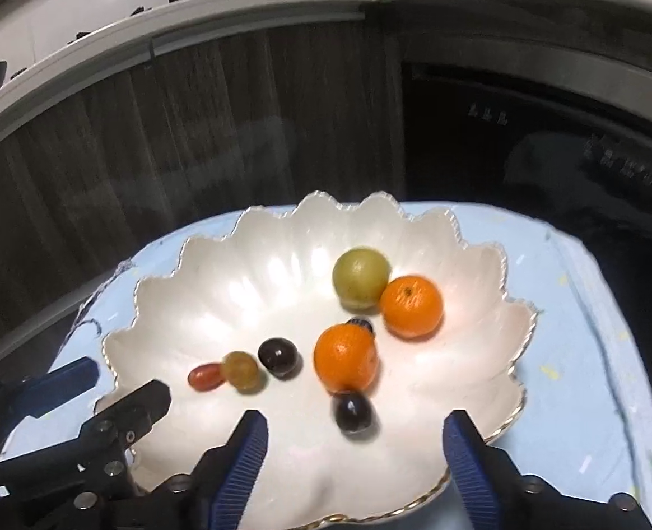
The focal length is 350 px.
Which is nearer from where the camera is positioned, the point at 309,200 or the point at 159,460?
the point at 159,460

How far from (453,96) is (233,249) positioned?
40.9 centimetres

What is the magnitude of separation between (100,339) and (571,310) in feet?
1.524

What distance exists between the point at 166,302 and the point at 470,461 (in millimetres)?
262

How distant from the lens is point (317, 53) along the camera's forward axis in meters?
0.517

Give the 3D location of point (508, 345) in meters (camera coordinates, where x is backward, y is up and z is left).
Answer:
(-0.171, -0.043, -0.103)

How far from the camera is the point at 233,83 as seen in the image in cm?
48.6

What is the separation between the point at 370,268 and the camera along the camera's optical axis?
0.258 m

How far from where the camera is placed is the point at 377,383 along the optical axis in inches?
8.67

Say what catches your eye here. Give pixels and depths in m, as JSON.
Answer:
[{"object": "brown fruit", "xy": [241, 369], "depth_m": 0.222}, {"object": "white scalloped bowl", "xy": [216, 301], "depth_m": 0.299}, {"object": "blurred dark plum", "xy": [353, 413], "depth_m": 0.182}]

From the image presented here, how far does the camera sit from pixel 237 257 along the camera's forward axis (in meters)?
0.316

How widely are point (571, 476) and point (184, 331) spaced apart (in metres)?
0.306

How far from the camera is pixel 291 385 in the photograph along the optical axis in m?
0.231

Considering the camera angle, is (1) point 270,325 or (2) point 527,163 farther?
(2) point 527,163

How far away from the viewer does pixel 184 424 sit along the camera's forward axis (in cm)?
20.6

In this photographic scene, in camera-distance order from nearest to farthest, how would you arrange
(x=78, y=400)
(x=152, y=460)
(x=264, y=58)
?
(x=152, y=460), (x=78, y=400), (x=264, y=58)

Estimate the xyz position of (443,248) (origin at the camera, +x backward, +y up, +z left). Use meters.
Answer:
(-0.260, 0.015, -0.092)

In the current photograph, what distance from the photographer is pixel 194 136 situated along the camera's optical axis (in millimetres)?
503
